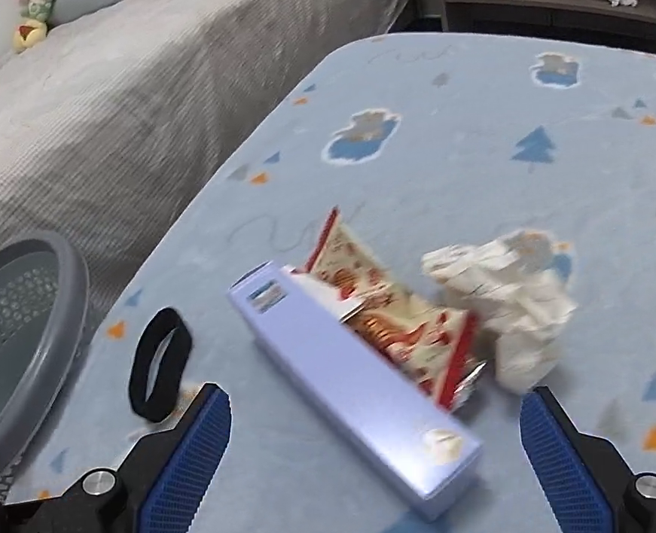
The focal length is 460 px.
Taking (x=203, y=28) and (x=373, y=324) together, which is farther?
(x=203, y=28)

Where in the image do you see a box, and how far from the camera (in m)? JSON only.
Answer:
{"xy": [353, 391], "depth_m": 0.188}

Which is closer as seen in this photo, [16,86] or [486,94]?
[486,94]

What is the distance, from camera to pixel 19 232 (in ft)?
1.551

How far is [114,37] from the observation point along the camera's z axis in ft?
2.429

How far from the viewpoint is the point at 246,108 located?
31.05 inches

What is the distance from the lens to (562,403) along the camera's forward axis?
7.89 inches

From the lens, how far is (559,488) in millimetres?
81

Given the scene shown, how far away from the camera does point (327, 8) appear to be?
951 mm

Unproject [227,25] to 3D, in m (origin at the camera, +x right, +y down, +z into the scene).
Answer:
(-0.183, -0.417, 0.715)

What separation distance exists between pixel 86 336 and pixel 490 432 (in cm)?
28.4

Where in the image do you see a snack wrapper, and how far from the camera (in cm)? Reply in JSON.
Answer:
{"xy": [398, 316], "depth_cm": 23.1}

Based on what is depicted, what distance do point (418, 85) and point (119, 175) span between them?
0.412 m

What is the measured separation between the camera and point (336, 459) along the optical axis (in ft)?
0.700

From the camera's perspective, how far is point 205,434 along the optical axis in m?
0.099

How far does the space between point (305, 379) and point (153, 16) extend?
0.858 m

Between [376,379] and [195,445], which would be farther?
[376,379]

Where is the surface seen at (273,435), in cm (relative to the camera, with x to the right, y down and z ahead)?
(-3.0, 8.8, 23.0)

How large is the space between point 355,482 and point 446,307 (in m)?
0.095
